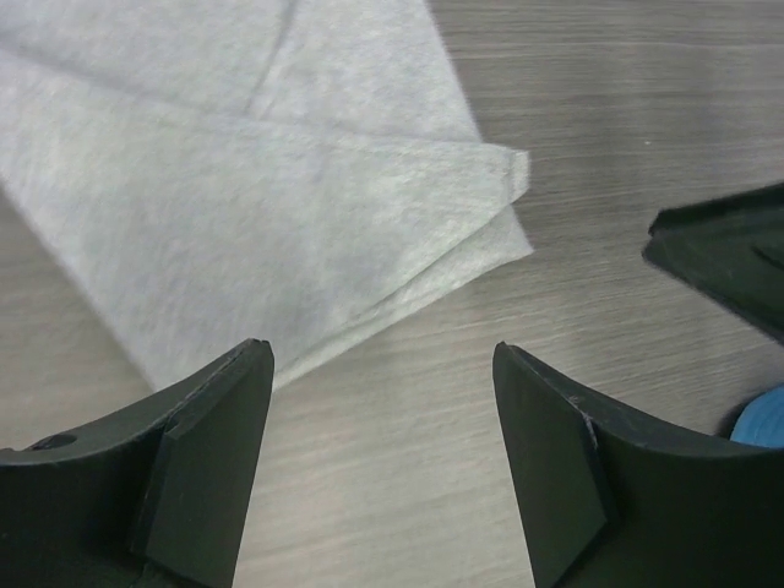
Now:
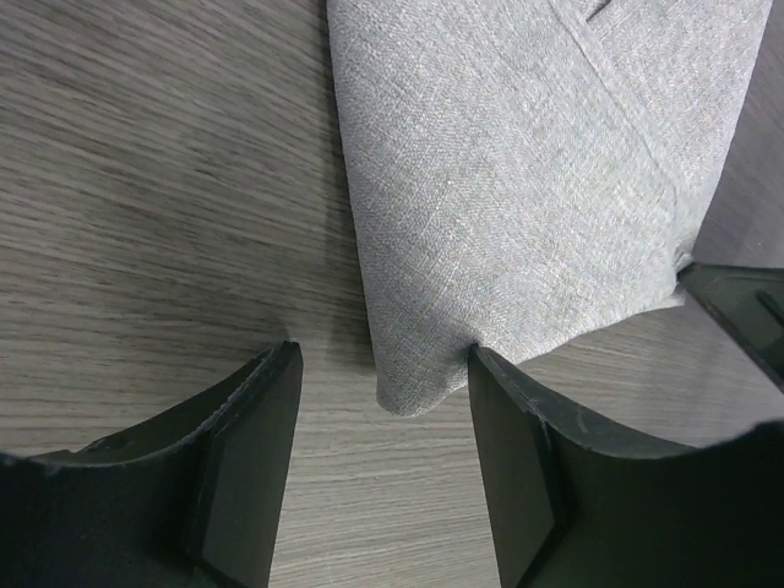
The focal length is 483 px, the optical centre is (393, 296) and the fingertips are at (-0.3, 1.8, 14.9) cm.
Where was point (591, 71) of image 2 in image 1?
[253, 139]
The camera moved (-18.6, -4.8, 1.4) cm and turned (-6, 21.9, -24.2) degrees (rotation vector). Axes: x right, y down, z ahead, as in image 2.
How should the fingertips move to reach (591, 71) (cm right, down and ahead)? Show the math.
Match in image 1: (253, 139)
Lens distortion: small
Without the rotation = (253, 139) rotated by (6, -21.9, 24.2) degrees = (125, -53)
Parallax in x = 125 − 591 = -466 px
Pixels from centre = 125 − 393 = -268 px
Depth = (focal length × move right − pixels from centre × move ahead) / parallax = (483 × (-18.6) − (-268) × 1.4) / (-466) = (-8983.8 − (-375.2)) / (-466) = -8608.6 / (-466) = 18.5 cm
Right of the camera = (x − centre x) × depth / focal length = (591 − 393) × 18.5 / 483 = 7.6 cm
Down from the camera = (y − centre y) × depth / focal length = (71 − 296) × 18.5 / 483 = -8.6 cm
From the fingertips = (right, down, depth) − fingertips = (7.6, -8.6, 18.5) − (-0.3, 1.8, 14.9) = (7.9, -10.4, 3.6) cm
Would the fingertips close on that exact spot? no
